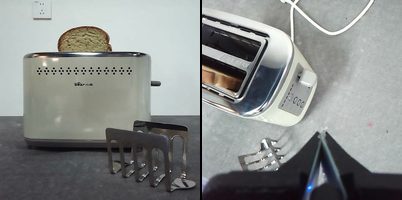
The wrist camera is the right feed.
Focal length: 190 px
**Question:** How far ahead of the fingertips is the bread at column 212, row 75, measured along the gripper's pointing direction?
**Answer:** approximately 5.6 inches

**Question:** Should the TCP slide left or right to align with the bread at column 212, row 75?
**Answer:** left

